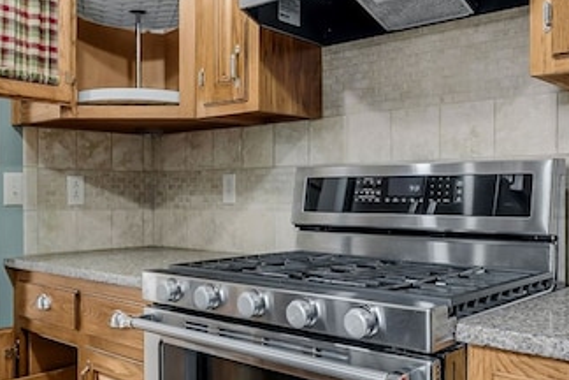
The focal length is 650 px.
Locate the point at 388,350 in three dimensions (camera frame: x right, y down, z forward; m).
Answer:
(0.19, 0.29, 1.16)

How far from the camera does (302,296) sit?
126 cm

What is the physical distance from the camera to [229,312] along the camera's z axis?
1411 millimetres

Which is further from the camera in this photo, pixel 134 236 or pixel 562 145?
pixel 134 236

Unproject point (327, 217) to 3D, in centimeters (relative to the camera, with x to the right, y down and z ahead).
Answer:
(13, 8, 196)

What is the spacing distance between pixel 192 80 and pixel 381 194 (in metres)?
0.70

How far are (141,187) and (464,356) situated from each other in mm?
1813

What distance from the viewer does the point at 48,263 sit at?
2098 millimetres

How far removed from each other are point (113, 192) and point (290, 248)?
83 cm

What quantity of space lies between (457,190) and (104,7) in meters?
1.33

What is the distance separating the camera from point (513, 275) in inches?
57.7

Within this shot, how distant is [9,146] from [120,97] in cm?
53

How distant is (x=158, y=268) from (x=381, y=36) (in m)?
0.95

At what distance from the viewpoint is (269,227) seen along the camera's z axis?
2272 mm

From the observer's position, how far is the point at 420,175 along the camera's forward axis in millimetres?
1779

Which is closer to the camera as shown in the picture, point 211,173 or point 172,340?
point 172,340

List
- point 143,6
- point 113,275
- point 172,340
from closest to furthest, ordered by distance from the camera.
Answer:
point 172,340
point 113,275
point 143,6

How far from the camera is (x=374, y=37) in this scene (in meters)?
1.98

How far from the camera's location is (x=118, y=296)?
1.83 m

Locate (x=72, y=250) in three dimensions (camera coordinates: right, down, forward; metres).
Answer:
(-0.81, 0.23, 2.45)

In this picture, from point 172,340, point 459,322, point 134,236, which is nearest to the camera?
point 459,322

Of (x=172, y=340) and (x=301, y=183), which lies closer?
(x=172, y=340)

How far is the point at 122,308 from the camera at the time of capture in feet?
5.94
